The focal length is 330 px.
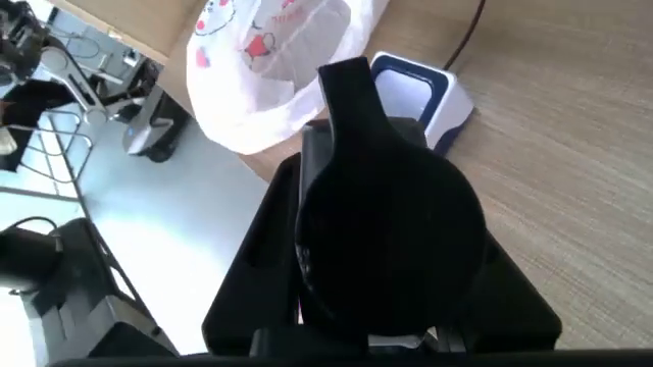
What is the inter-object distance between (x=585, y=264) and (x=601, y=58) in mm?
176

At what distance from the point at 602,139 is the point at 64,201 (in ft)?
8.52

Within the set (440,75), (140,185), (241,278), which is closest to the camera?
(241,278)

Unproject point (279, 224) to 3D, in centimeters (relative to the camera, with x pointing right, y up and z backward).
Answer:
(-1.3, -1.2, -9.4)

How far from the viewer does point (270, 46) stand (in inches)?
20.76

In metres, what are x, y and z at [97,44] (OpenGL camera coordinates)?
(-1.414, 0.863, -2.060)

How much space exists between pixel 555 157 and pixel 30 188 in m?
2.78

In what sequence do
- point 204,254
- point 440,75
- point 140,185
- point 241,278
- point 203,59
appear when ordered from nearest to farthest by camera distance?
1. point 241,278
2. point 440,75
3. point 203,59
4. point 204,254
5. point 140,185

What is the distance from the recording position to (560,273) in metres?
0.26

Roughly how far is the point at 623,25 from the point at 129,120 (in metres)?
1.90

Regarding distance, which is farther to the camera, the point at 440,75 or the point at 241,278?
the point at 440,75

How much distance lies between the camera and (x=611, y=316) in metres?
0.24

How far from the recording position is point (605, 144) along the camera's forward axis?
0.27 m

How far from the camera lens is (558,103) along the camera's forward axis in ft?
0.96

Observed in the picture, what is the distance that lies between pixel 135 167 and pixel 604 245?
7.166 feet

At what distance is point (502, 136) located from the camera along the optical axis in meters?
0.31

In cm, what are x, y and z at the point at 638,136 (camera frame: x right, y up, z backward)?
(24.2, 3.6, -25.6)

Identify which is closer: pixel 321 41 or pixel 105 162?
pixel 321 41

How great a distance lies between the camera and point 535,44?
12.42 inches

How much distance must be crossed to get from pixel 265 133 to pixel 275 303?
388mm

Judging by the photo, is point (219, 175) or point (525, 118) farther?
point (219, 175)

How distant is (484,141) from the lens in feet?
1.04

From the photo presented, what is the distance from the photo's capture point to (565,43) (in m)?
0.30
